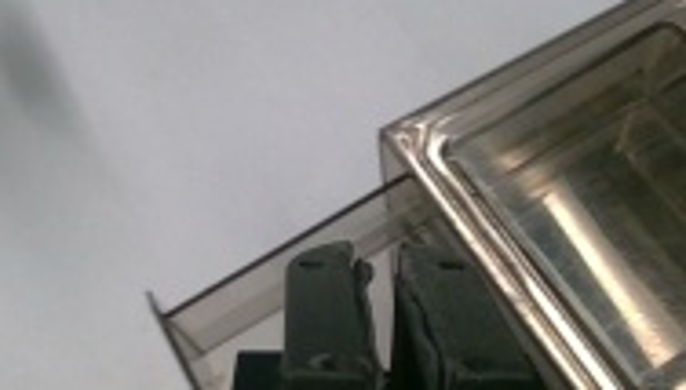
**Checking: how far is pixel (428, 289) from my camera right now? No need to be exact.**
Around 9cm.

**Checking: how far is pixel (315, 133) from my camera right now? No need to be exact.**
Around 30cm.

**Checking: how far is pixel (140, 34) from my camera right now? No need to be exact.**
Around 33cm.

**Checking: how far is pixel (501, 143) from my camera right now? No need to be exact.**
Around 18cm.

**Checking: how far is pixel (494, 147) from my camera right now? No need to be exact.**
Around 18cm.

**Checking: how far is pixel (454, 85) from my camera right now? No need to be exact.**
Around 30cm.

